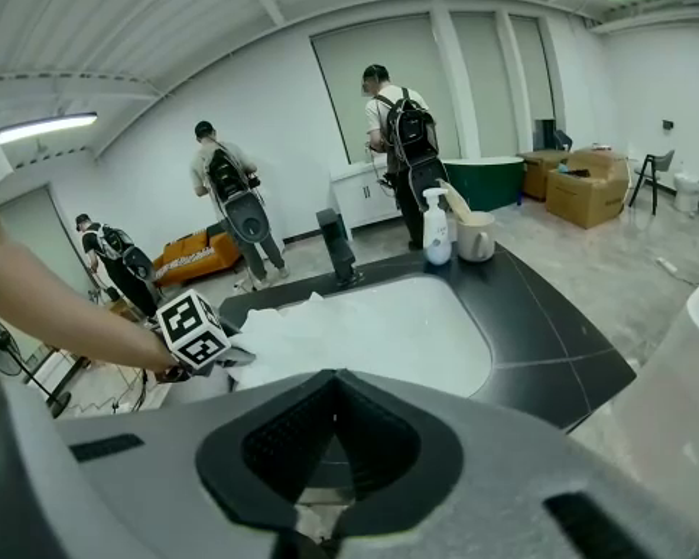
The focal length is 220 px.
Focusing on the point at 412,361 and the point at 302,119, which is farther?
the point at 302,119

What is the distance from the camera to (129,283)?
219.4cm

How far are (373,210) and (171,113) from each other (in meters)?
3.232

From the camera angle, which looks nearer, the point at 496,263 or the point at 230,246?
the point at 496,263

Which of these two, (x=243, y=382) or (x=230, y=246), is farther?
(x=230, y=246)

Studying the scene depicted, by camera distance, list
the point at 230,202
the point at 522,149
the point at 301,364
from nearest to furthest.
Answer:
1. the point at 301,364
2. the point at 230,202
3. the point at 522,149

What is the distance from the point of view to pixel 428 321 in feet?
1.291

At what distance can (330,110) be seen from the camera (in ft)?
7.392

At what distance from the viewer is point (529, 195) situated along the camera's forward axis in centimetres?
227.5

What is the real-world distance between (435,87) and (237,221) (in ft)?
9.593

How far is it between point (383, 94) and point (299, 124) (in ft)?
4.771

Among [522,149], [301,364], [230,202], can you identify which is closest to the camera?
[301,364]

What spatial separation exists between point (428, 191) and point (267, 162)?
2814mm

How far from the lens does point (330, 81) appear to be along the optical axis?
6.867ft

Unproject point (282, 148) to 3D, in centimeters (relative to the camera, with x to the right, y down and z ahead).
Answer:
(-85.4, -170.7, 246.8)

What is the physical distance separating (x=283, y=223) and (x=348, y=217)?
1050 mm

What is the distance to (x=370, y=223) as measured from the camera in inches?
112.34

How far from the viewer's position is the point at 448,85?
2116 millimetres

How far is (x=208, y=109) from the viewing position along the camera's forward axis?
208.1cm

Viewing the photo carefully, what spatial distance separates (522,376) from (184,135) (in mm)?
3904

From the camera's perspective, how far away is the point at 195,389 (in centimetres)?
38.0

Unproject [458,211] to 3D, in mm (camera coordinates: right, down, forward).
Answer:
(240, -145, 442)

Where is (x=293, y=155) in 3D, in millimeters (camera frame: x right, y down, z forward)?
(-706, -1616, 2526)
